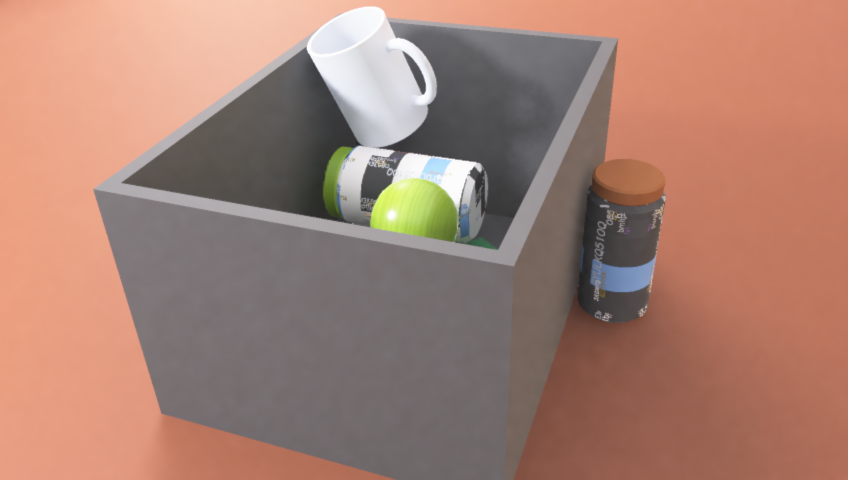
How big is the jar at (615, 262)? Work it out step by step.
Actual size ≈ 15.4 cm
Edge pixels: (606, 321), (632, 159)
Apparent size = √((632 - 606)² + (321 - 159)²) = 164 px
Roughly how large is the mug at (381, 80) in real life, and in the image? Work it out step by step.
Actual size ≈ 13.7 cm
Edge pixels: (344, 14), (411, 133)
Apparent size = √((411 - 344)² + (133 - 14)²) = 137 px
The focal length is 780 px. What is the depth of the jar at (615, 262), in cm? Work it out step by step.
Depth = focal length · actual size / apparent size = 780 · 15.4 / 164 = 73.2 cm
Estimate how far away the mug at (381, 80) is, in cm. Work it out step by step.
Depth = focal length · actual size / apparent size = 780 · 13.7 / 137 = 78.0 cm
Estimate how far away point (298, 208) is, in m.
0.811
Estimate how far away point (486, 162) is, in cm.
87.4
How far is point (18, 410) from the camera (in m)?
0.673
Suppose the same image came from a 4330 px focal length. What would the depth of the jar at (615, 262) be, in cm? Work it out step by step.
Depth = focal length · actual size / apparent size = 4330 · 15.4 / 164 = 406.6 cm
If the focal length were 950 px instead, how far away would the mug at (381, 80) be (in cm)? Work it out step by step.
Depth = focal length · actual size / apparent size = 950 · 13.7 / 137 = 95.0 cm
